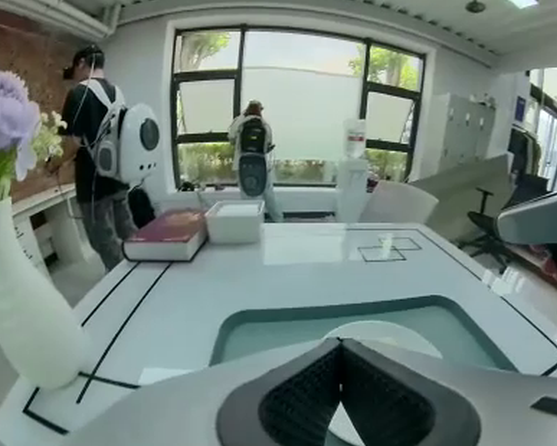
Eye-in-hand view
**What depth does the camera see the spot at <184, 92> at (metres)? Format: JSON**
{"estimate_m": 2.78}

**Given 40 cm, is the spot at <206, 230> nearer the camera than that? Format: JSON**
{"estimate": false}

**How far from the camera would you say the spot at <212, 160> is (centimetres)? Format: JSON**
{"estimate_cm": 311}

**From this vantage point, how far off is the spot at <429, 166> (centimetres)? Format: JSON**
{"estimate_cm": 240}

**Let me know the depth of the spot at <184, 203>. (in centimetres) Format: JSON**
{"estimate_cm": 300}

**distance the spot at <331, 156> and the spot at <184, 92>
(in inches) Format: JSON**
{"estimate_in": 88}

